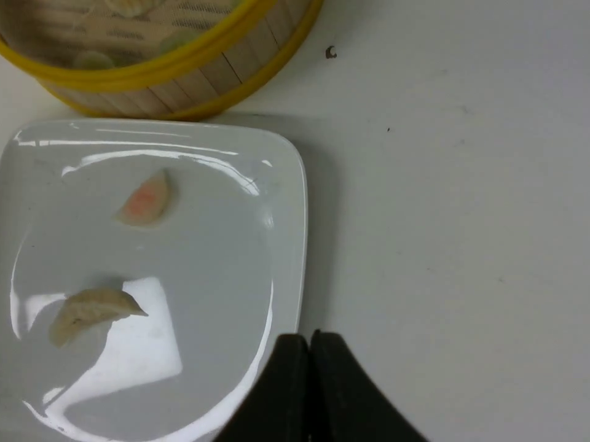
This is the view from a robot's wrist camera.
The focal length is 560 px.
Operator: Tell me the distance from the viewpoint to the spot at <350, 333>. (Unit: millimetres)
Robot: Around 338 mm
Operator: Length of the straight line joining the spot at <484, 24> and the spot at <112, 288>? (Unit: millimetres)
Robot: Around 304 mm
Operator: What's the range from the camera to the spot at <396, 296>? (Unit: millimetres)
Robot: Around 337 mm
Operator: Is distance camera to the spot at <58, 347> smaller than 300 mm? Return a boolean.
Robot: False
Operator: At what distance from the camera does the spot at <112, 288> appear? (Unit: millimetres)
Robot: Around 377 mm
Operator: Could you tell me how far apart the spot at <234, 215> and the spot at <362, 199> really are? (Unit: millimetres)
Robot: Around 85 mm
